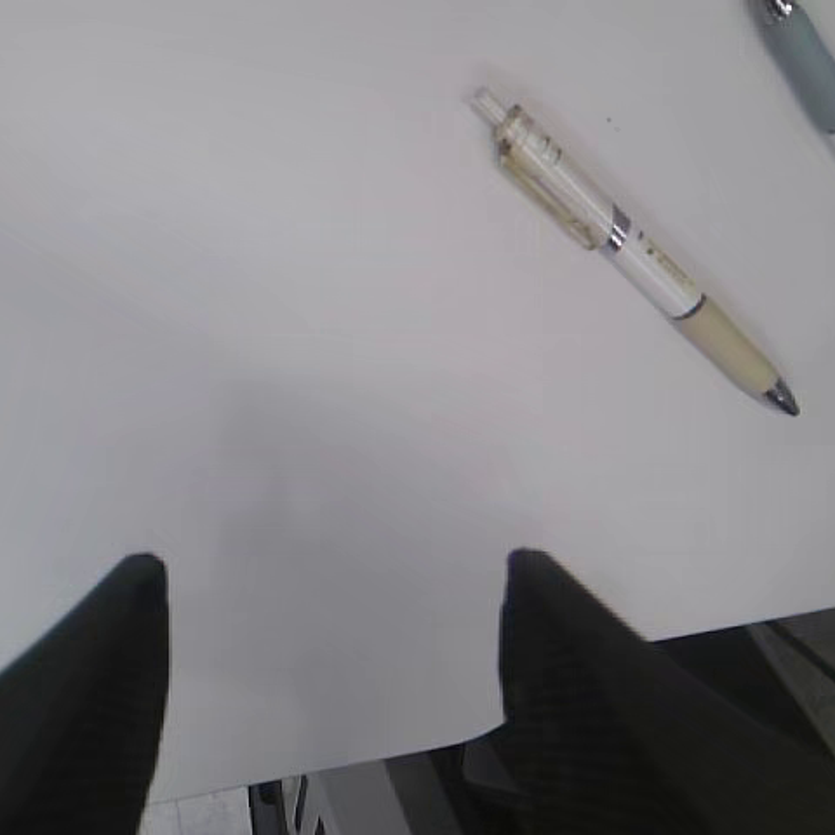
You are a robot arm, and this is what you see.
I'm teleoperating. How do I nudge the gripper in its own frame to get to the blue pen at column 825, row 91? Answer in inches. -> 6.0 inches to the right, then 2.5 inches up, then 7.2 inches forward
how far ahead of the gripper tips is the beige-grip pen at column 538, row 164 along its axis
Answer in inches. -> 6.4 inches
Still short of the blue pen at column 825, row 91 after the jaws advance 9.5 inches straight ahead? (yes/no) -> No
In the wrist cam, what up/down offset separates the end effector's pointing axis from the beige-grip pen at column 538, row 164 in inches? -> 1.7 inches up
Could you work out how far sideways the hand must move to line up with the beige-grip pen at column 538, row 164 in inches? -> 2.4 inches to the right
